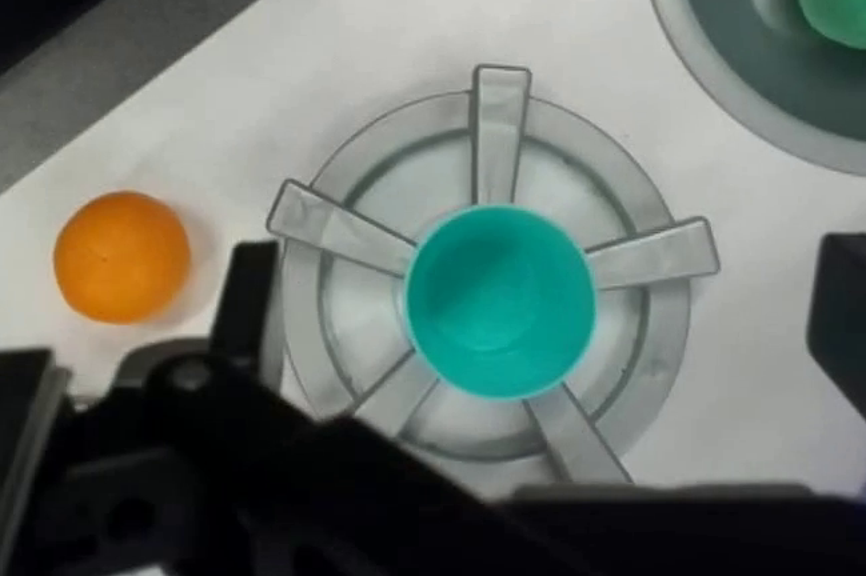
(1) In this image, would the teal cup be right or left of the orange ball?
Solution: right
(2) Is the width of the orange ball shorter than 0.06 m?
Solution: yes
(3) Based on the image, is the teal cup more than 0.09 m across?
Solution: no
